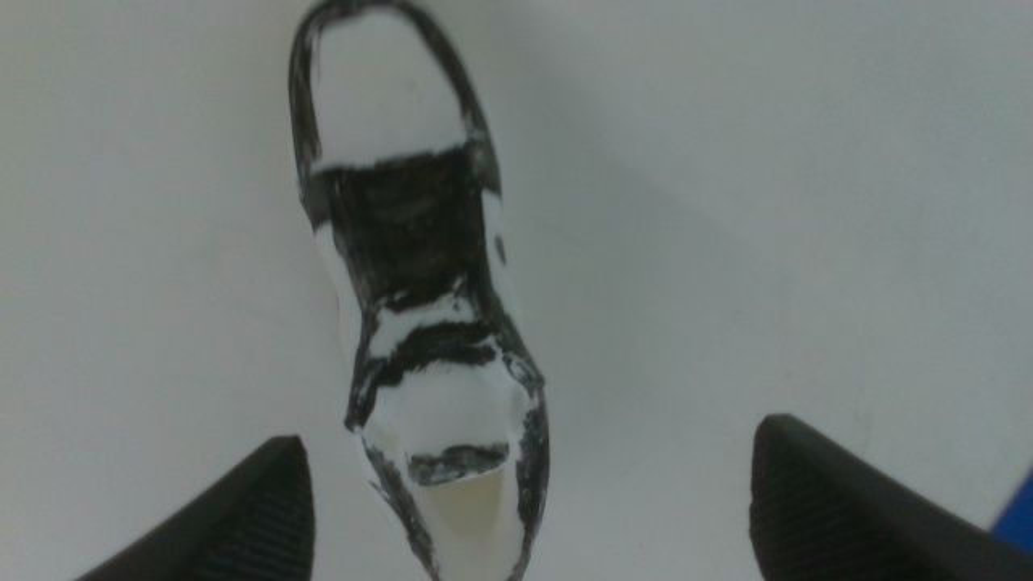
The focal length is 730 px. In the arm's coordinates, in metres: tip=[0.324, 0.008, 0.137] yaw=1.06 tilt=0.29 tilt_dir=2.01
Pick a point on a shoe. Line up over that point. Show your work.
Shoe: at (446, 422)
Where the gripper would land: (506, 396)
Gap right in the image ~ -0.014 m
Gap up in the image ~ -0.004 m
Image right, in the arm's axes = (cos(yaw), sin(yaw)) = (cos(1.06), sin(1.06)) = (0.489, 0.872)
Image up, in the arm's axes = (-sin(yaw), cos(yaw)) = (-0.872, 0.489)
Move = gap right * image right + gap up * image up = -0.014 * (0.489, 0.872) + (-0.004) * (-0.872, 0.489) = (-0.003, -0.014) m
New position = tip + move = (0.324, 0.008) + (-0.003, -0.014) = (0.321, -0.006) m
Length of the move = sqrt((-0.003)**2 + (-0.014)**2) = 0.014 m
Lined up to begin with (within 0.02 m)? 0.014 < 0.02, so yes
